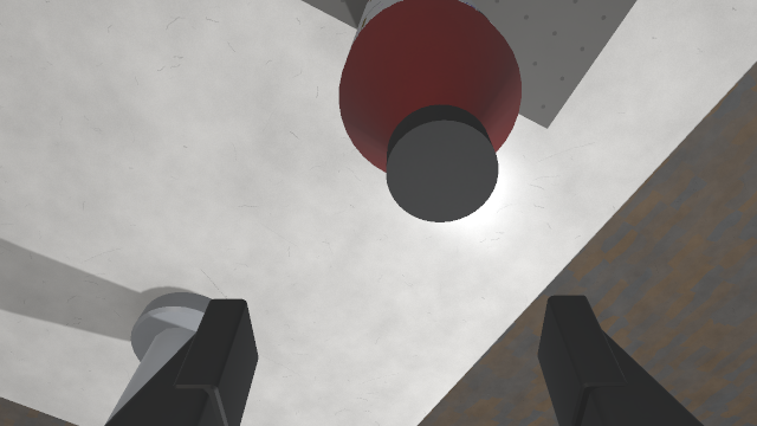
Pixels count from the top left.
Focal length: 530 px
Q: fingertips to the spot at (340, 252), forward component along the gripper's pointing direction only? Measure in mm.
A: 246 mm
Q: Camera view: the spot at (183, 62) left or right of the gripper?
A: left
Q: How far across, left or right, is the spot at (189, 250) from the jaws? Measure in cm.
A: left by 15.7 cm
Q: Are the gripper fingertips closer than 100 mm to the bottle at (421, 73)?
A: yes
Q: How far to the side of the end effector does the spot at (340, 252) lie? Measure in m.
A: left by 0.038 m
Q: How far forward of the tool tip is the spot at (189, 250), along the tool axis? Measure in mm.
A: 248 mm
